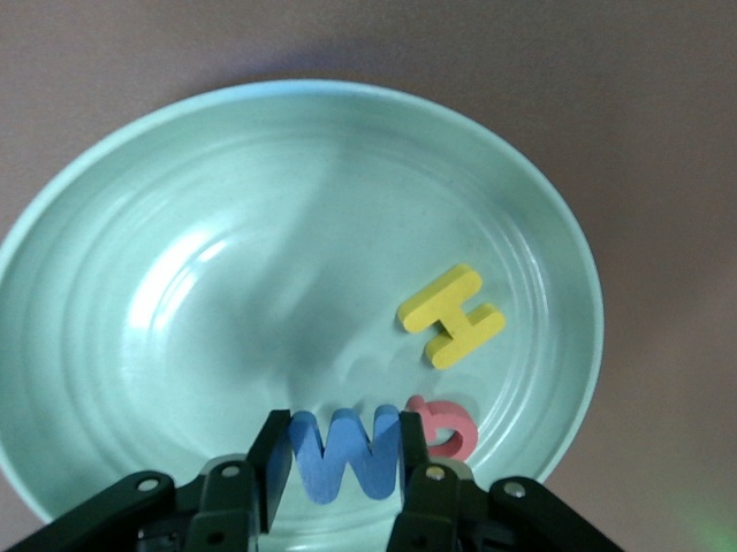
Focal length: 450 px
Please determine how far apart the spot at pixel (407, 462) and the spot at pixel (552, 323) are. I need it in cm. 8.0 centimetres.
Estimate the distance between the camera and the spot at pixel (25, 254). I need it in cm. 11.7 centimetres.
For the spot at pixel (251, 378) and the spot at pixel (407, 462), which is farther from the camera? The spot at pixel (251, 378).
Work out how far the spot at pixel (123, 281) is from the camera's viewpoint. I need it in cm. 14.3 centimetres.
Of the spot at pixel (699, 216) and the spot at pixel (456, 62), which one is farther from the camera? The spot at pixel (699, 216).
